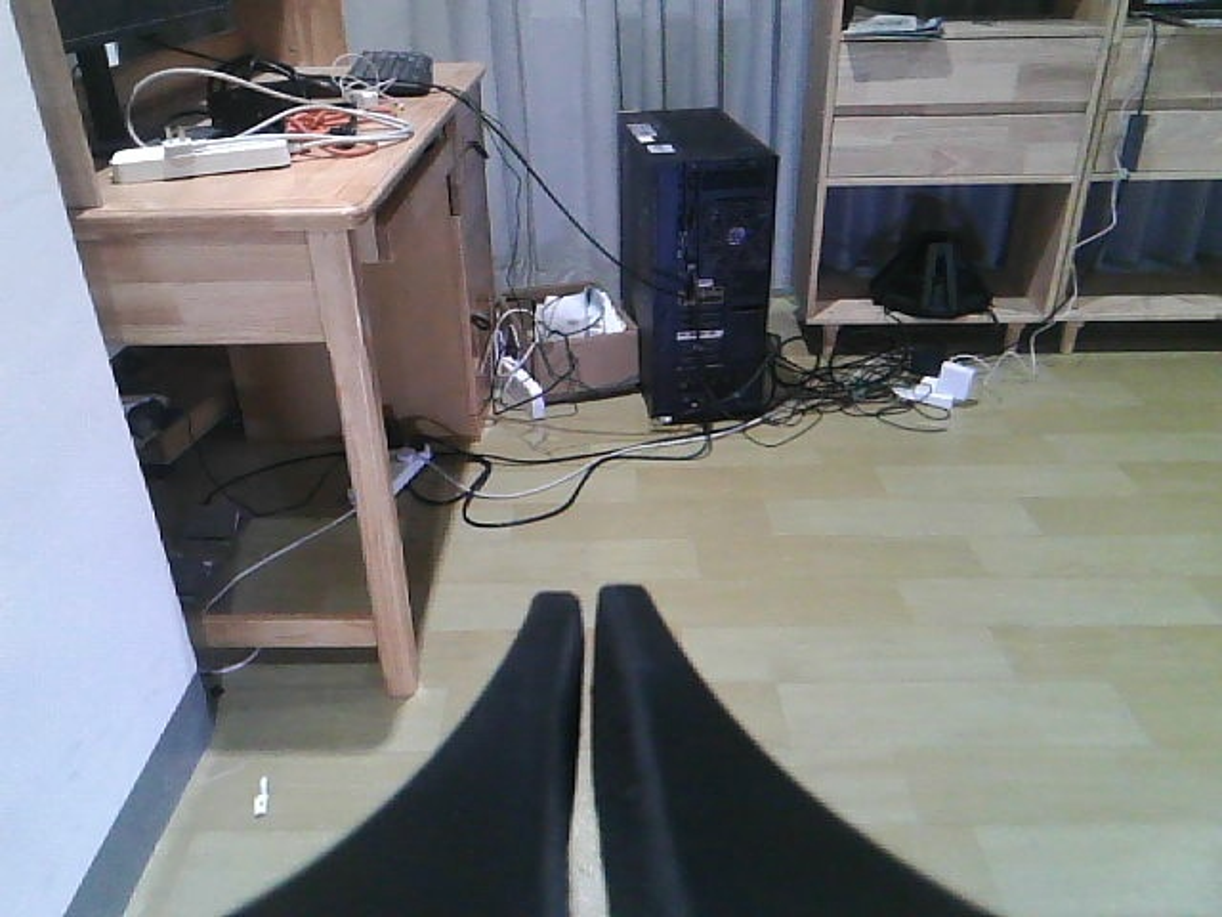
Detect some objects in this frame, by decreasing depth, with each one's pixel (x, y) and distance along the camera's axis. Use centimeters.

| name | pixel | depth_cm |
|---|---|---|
| gray curtain | [1161, 226] | 259.5 |
| gray curtain | [560, 71] | 241.1 |
| black bag | [930, 277] | 232.2 |
| cardboard box | [594, 365] | 222.5 |
| white power adapter | [518, 388] | 220.6 |
| white power adapter | [953, 383] | 218.0 |
| wooden shelf | [1033, 106] | 208.8 |
| black computer tower | [697, 188] | 186.8 |
| white cable | [401, 130] | 139.3 |
| white power strip | [172, 159] | 117.5 |

